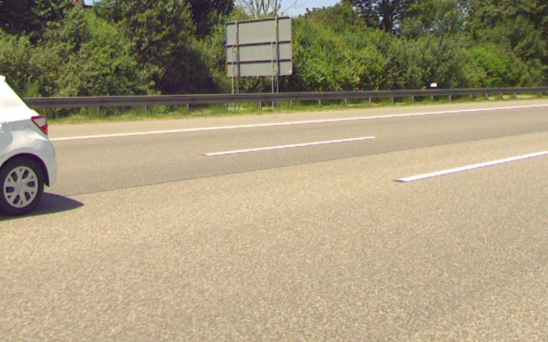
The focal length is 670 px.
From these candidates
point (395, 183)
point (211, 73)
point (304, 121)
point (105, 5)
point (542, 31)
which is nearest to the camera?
point (395, 183)

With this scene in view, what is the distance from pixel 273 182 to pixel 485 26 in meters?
62.1

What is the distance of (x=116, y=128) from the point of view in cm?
1720

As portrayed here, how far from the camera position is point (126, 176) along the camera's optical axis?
372 inches

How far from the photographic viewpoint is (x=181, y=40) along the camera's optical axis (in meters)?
29.3

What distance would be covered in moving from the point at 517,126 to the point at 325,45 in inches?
815

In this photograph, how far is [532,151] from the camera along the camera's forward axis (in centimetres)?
1452

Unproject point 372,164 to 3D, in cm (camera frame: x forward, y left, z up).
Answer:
(1173, -155, 12)

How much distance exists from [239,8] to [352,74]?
29.0ft

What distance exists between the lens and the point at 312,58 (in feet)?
127

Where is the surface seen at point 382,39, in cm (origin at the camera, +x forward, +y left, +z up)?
(4504, -682, 818)

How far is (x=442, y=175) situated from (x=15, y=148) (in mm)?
6534

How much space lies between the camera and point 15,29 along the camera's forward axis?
26.1 m

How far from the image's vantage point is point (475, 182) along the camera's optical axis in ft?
33.6

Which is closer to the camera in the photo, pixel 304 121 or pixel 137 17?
pixel 304 121

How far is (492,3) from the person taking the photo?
66891mm

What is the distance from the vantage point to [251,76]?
34.5 meters

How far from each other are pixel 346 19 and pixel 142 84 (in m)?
21.4

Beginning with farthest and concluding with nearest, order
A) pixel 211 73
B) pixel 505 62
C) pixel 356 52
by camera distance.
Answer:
pixel 505 62
pixel 356 52
pixel 211 73

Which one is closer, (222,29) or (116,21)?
(116,21)

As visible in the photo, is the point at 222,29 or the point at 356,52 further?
the point at 356,52

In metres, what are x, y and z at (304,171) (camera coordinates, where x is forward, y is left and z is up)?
(10.64, -0.43, 0.01)

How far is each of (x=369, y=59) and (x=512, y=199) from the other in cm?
3408
